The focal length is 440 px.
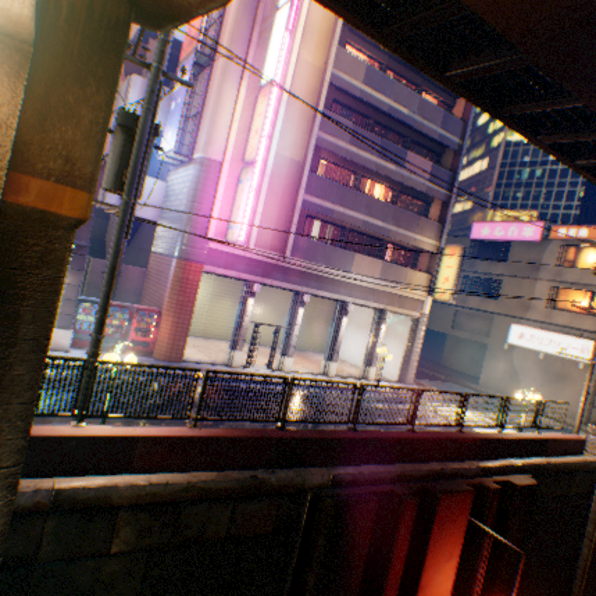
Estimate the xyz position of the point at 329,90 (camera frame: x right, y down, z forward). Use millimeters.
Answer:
(1698, -10842, 23027)

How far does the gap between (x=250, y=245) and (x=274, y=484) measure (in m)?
12.4

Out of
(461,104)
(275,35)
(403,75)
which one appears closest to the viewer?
(275,35)

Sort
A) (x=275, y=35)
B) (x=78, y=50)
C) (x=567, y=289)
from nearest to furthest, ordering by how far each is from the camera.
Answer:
(x=78, y=50), (x=275, y=35), (x=567, y=289)

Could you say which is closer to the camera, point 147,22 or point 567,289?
point 147,22

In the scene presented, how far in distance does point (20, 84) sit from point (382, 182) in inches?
903

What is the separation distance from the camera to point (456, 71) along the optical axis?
345 inches

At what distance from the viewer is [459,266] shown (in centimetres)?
2542

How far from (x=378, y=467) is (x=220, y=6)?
1108 centimetres

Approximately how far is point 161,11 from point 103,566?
9385 millimetres

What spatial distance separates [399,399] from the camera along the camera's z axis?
2358 cm

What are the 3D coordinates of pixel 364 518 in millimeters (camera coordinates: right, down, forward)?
(1627, 5332, 10815)

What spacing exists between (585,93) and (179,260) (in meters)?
16.5

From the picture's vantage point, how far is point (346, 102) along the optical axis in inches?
933

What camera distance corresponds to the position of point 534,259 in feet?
106

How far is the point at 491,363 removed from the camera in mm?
33721

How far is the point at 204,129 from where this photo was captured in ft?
64.1

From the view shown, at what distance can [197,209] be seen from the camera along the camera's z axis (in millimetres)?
19422

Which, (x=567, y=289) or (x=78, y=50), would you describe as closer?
(x=78, y=50)

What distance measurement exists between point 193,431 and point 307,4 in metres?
19.6

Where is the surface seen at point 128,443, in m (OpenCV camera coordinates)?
(-3.26, 2.80, 8.69)

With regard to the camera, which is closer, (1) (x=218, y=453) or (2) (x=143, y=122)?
(2) (x=143, y=122)

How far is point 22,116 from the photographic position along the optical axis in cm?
498
